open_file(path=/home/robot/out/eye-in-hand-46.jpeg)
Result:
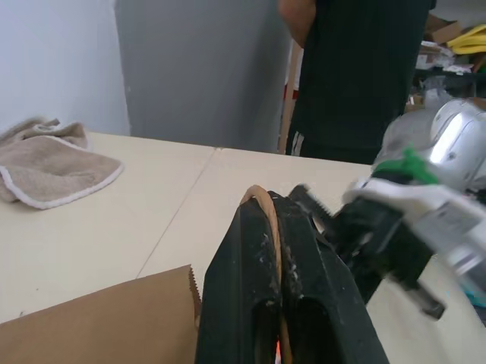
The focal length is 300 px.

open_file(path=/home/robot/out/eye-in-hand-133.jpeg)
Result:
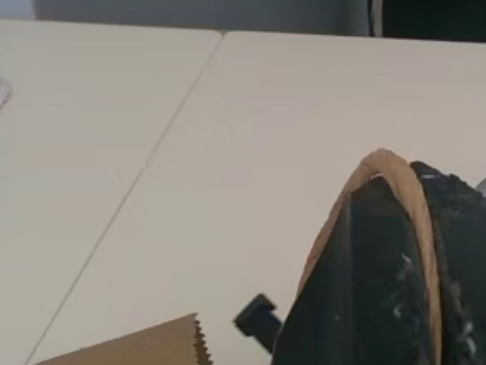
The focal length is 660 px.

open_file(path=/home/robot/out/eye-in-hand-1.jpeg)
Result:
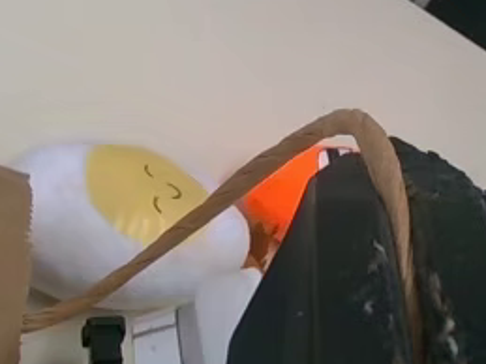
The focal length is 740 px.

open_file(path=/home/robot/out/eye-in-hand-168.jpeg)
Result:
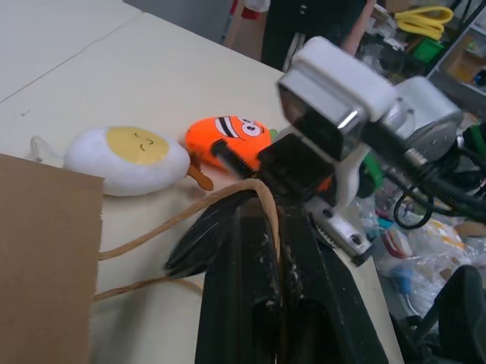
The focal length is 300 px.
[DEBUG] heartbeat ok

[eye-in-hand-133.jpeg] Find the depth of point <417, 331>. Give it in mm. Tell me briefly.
Point <417, 331> sits 59 millimeters from the camera.

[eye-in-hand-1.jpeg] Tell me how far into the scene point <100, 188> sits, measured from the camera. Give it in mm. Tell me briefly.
In camera coordinates, point <100, 188> has a depth of 260 millimeters.

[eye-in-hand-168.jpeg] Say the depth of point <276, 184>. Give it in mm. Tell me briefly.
The z-distance from the camera to point <276, 184> is 187 millimeters.

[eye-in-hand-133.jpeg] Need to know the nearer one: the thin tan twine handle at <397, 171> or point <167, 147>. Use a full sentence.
Comparing the thin tan twine handle at <397, 171> and point <167, 147>, the smaller distance from the camera belongs to the thin tan twine handle at <397, 171>.

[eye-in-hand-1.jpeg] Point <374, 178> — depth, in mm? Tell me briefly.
Point <374, 178> sits 79 millimeters from the camera.

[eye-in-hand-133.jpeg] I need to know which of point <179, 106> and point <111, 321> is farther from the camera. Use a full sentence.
As for point <179, 106> and point <111, 321>, the farther away is point <179, 106>.

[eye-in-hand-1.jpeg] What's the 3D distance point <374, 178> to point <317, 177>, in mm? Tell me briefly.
The distance of point <374, 178> from point <317, 177> is about 6 millimeters.

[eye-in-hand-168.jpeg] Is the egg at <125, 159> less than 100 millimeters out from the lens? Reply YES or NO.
NO

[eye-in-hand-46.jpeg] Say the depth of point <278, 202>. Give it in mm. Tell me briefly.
Point <278, 202> sits 82 millimeters from the camera.

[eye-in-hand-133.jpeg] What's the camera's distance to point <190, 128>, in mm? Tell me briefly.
Point <190, 128> sits 523 millimeters from the camera.

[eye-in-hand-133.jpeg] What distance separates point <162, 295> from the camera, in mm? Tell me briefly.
The camera is separated from point <162, 295> by 379 millimeters.

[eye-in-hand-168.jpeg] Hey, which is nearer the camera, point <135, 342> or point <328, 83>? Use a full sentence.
Between point <135, 342> and point <328, 83>, the lens is nearest to point <328, 83>.

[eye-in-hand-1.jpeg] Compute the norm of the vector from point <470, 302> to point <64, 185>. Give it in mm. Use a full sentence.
The direct distance between point <470, 302> and point <64, 185> works out to 209 millimeters.

